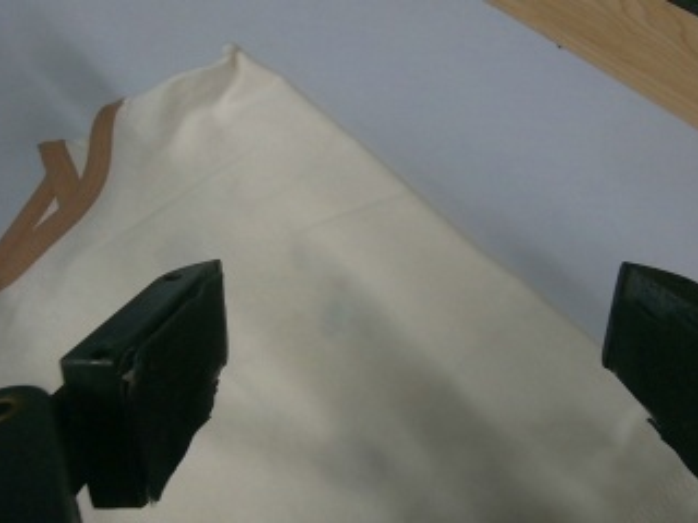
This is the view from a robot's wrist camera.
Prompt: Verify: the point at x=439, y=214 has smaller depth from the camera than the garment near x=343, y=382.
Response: no

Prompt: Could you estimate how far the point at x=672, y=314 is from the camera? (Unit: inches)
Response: It's 3.0 inches away.

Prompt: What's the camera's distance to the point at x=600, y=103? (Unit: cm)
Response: I'd estimate 22.3 centimetres.

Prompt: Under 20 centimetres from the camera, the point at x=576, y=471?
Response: yes

